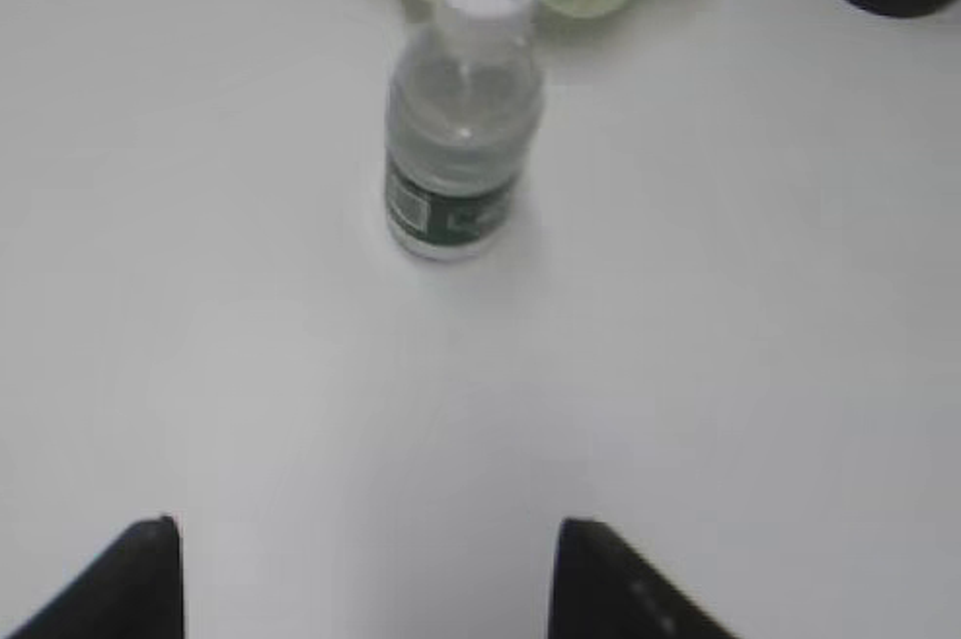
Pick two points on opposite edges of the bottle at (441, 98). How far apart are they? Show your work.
Physical size ≈ 5.4 cm
Edge pixels: (388, 98), (540, 98)
Size in pixels = 540 - 388 = 152 px
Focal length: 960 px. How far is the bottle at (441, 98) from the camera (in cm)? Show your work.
Distance = focal length · physical size / size in pixels = 960 · 5.4 / 152 = 34.1 cm
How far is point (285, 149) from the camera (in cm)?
46.6
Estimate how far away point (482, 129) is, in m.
0.341
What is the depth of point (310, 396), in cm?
42.8
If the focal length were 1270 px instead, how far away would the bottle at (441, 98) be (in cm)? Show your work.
Distance = focal length · physical size / size in pixels = 1270 · 5.4 / 152 = 45.1 cm
